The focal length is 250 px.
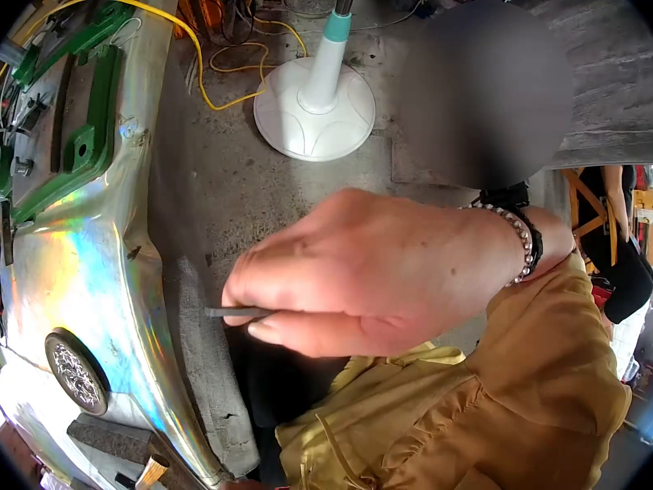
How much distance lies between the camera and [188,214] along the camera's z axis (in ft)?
1.086

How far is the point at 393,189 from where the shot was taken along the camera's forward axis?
784 mm

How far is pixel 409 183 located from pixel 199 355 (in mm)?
757

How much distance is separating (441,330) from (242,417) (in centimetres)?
31.3

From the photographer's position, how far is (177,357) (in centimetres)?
22.5

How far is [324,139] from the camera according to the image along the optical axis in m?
0.663

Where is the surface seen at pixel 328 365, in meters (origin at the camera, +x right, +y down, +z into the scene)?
(0.002, 0.160, 0.306)

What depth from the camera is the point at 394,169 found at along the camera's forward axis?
29.84 inches

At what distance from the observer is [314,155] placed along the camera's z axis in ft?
2.212

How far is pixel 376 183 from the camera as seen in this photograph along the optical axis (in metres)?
0.763

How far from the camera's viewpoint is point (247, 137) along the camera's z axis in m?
0.670

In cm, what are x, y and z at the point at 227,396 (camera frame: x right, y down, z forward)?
(-12.6, 19.2, 25.9)

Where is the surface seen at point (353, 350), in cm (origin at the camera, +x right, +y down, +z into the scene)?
(1.0, 4.0, 9.0)

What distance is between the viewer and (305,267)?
7.4cm
